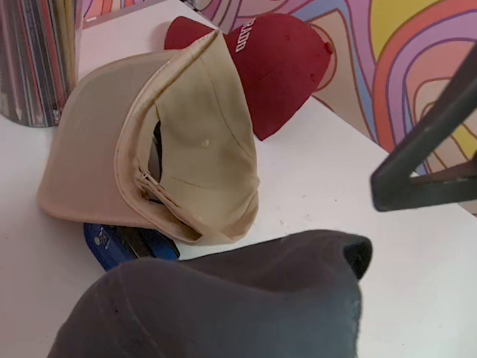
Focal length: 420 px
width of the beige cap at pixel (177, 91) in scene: 0.201 metres.
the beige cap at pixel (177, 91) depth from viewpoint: 0.407 metres.
